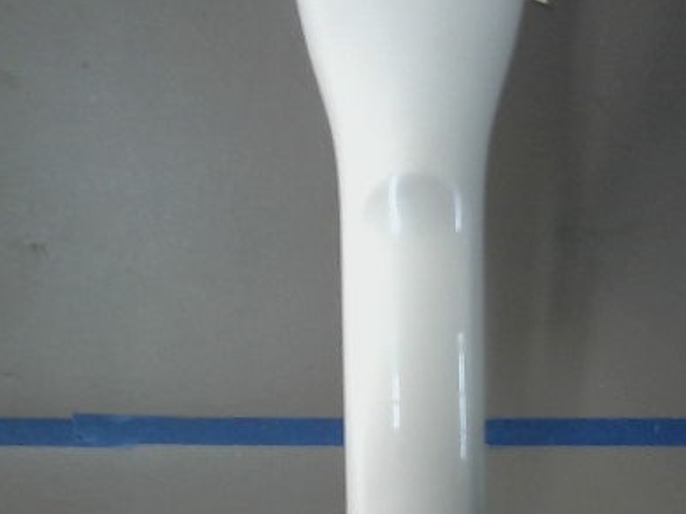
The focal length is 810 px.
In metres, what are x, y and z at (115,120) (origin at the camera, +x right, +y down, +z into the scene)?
(-0.058, -0.035, 0.208)

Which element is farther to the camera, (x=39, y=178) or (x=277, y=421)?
(x=277, y=421)

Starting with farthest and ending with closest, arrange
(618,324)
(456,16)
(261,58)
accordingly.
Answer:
(618,324) → (261,58) → (456,16)

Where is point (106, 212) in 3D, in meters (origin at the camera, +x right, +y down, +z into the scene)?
(-0.063, -0.012, 0.216)

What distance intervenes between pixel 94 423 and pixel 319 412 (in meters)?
0.066

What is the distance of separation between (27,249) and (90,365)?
0.037m

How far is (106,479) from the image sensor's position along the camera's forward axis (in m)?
0.246

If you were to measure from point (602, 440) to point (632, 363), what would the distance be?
0.027m

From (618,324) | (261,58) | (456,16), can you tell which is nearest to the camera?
(456,16)

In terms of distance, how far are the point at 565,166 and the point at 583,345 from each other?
54mm

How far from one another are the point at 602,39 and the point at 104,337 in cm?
15.4

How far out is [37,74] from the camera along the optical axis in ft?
0.668

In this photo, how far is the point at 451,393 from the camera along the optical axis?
124 millimetres

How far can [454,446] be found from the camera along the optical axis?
0.125 m

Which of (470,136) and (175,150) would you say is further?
(175,150)

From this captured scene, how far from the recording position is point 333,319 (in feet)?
0.746

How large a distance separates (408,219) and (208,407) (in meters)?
0.136

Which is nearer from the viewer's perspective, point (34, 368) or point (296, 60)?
point (296, 60)

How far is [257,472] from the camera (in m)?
0.245

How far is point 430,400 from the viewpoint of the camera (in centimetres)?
12.3

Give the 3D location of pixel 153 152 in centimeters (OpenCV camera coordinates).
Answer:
(-4.9, -2.7, 21.1)

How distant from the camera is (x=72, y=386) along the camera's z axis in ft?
0.771

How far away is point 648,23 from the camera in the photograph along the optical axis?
200 millimetres
